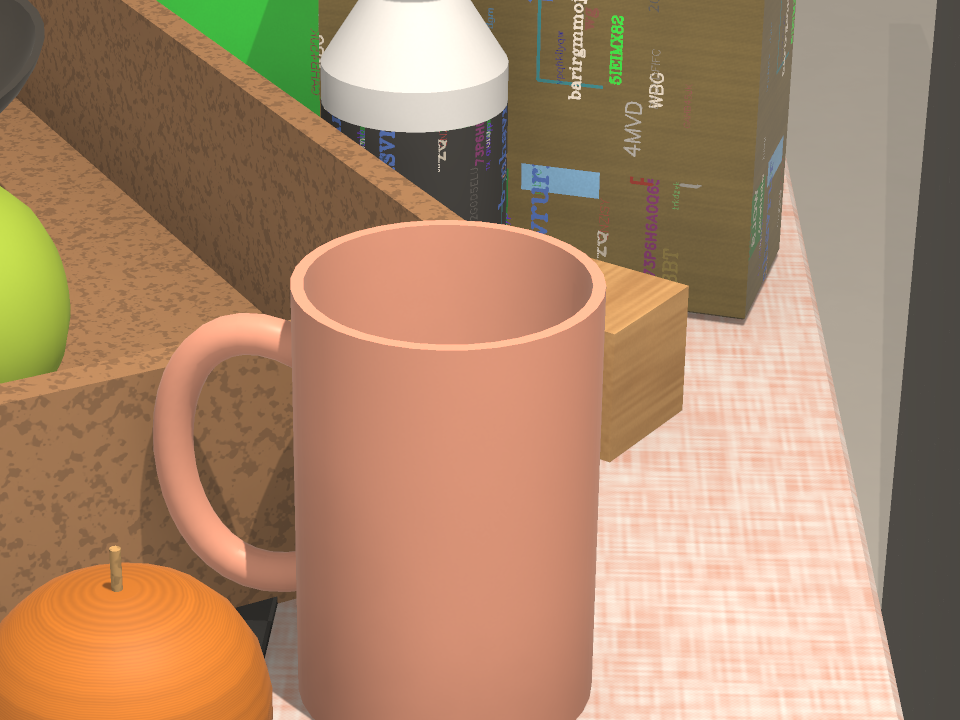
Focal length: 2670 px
depth to the mug at (423, 470)	0.596 meters
closest between the point at (293, 645) and the point at (290, 108)	the point at (293, 645)
true distance the mug at (423, 470) to the point at (343, 424)	0.021 meters
Euclidean distance the point at (73, 178) to the point at (290, 108)	0.163 meters
3D dist the point at (293, 645) to the point at (518, 540)	0.093 meters
point-to-point distance the point at (556, 526)–the point at (158, 62)	0.324 meters
the point at (343, 424) camera range	0.600 meters
